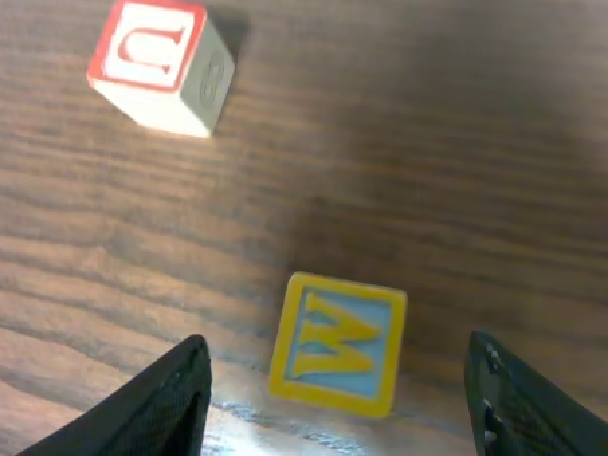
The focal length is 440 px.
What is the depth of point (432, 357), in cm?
13.1
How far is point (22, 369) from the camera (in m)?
0.14
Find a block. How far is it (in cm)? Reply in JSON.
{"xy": [336, 360], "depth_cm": 10.3}
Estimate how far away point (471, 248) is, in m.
0.14
